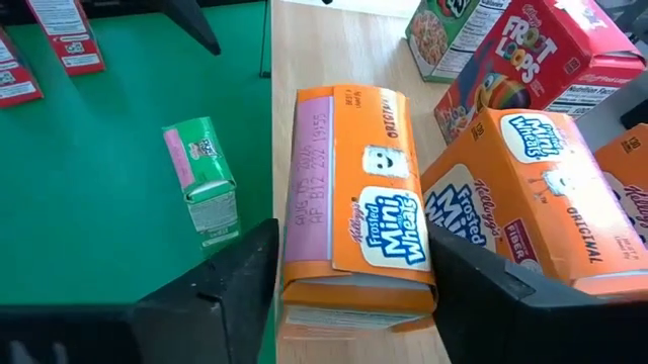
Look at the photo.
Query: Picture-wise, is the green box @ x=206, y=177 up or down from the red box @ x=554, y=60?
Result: Down
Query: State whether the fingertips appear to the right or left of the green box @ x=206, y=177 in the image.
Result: Right
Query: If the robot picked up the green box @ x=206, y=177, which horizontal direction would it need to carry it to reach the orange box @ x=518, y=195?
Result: Right
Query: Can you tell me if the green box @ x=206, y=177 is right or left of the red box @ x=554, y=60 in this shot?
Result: Left
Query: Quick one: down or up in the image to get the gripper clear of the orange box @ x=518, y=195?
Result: Down
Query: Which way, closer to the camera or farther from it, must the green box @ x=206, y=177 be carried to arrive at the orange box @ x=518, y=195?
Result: Closer
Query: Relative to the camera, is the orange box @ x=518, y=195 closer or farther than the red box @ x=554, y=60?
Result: Closer
